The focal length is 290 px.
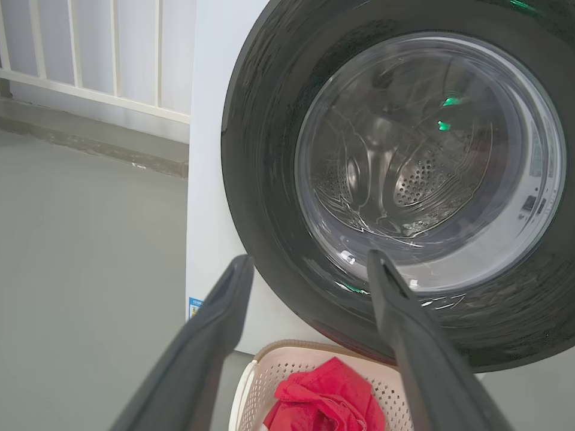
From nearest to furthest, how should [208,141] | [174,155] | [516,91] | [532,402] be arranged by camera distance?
1. [516,91]
2. [208,141]
3. [532,402]
4. [174,155]

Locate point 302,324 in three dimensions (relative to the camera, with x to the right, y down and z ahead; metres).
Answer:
(0.028, 0.187, 0.498)

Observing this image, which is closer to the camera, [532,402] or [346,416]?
[346,416]

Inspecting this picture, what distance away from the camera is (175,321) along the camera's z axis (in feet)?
2.035

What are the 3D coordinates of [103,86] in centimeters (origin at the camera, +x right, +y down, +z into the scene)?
(-70.7, -49.9, 116.2)

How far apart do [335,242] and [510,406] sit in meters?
0.542

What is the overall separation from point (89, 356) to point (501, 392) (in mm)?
822

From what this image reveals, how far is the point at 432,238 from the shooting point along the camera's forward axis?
0.410m

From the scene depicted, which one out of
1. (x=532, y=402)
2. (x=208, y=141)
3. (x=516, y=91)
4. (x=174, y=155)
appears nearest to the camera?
(x=516, y=91)

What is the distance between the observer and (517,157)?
12.89 inches

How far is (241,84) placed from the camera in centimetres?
31.5

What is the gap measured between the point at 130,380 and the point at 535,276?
2.057ft

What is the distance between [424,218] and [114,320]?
0.612 m

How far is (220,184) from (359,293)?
0.244 m

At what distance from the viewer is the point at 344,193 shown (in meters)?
0.413

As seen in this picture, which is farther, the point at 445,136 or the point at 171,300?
the point at 171,300

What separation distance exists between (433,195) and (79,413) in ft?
2.013

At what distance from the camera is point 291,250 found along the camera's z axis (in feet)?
1.322

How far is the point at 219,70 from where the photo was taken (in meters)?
0.342

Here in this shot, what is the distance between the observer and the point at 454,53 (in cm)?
28.7

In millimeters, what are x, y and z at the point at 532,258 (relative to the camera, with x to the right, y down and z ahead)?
(300, 54, 321)

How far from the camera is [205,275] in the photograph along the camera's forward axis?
0.492m

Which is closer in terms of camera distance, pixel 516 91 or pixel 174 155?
pixel 516 91
